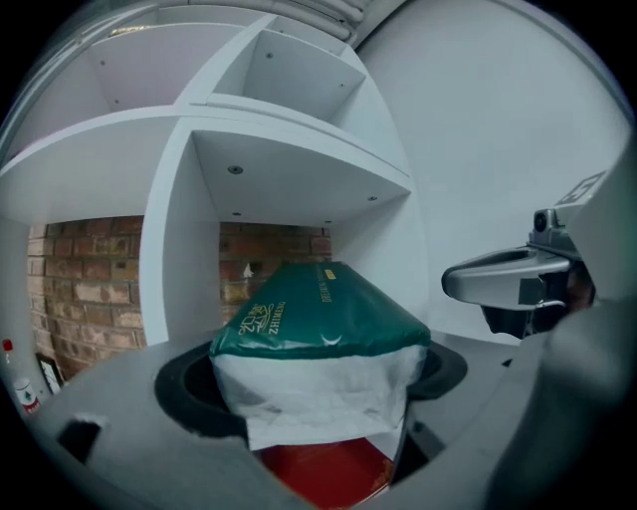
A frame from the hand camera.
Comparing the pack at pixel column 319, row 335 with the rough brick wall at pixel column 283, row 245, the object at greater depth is the rough brick wall.
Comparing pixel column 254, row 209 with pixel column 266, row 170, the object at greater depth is pixel column 254, row 209.
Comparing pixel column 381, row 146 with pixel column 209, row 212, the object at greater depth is pixel column 381, row 146.
